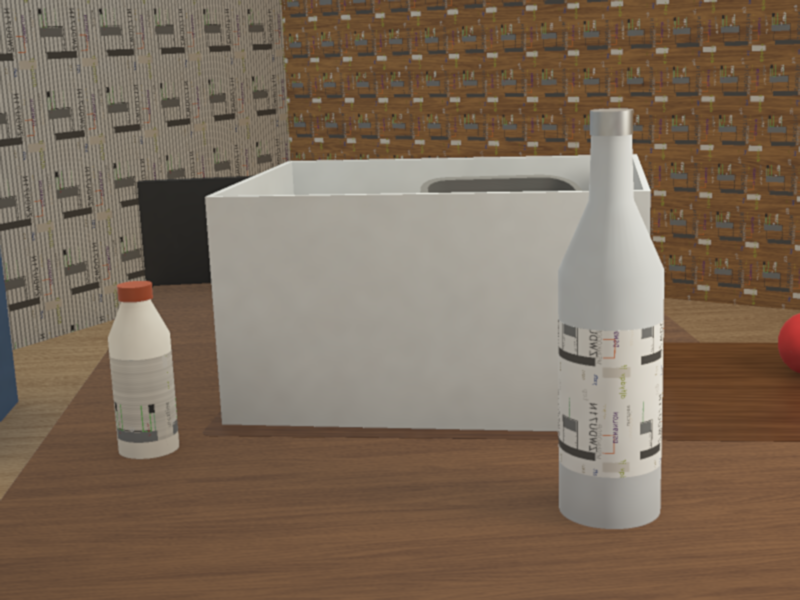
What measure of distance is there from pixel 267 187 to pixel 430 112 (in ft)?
12.09

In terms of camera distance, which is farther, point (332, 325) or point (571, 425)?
point (332, 325)

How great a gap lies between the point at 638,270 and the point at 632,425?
113mm

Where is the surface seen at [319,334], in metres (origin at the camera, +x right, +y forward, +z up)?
(-0.075, 1.054, -0.032)

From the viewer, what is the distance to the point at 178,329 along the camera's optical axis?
4.808 feet

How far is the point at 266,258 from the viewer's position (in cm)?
104.6

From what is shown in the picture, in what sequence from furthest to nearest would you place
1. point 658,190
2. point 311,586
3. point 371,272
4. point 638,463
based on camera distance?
point 658,190 > point 371,272 > point 638,463 > point 311,586

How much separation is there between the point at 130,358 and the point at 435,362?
10.75 inches

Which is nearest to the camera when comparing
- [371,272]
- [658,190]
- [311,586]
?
[311,586]

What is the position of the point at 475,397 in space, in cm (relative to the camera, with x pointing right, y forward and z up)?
(6.9, 104.4, -9.0)

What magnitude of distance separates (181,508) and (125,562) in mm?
96

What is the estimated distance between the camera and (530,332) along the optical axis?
1.02 metres

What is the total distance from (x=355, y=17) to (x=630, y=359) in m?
4.34

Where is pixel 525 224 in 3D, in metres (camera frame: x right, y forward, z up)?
(0.111, 1.000, 0.067)

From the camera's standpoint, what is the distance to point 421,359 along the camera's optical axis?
1.04 m

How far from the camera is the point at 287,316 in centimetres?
105.5

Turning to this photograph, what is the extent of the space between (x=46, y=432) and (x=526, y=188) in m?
2.30

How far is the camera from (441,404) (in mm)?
1051

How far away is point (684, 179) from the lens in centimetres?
430.8

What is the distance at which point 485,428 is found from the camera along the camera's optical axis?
1049mm

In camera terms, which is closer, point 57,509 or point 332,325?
point 57,509

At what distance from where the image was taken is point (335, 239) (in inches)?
40.59

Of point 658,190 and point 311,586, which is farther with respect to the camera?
point 658,190
